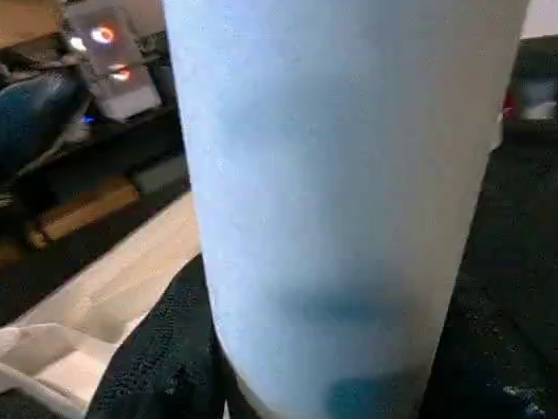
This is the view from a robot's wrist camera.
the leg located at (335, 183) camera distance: 49 millimeters.
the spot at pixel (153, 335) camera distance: 69 millimeters.
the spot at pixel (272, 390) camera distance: 66 millimeters.
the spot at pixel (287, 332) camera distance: 60 millimeters.
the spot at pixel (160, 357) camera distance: 64 millimeters.
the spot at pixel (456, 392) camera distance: 68 millimeters.
